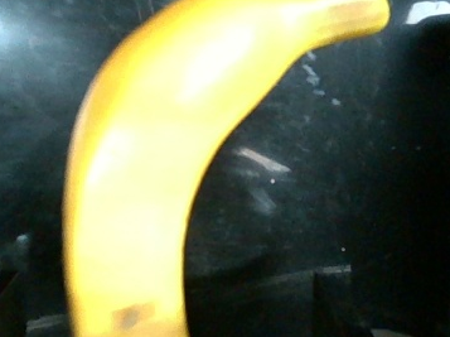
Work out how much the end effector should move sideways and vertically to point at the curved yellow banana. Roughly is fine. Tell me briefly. 0 inches right and 3 inches up to line up with the curved yellow banana.
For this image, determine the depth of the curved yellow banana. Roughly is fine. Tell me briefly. 5 inches, roughly.
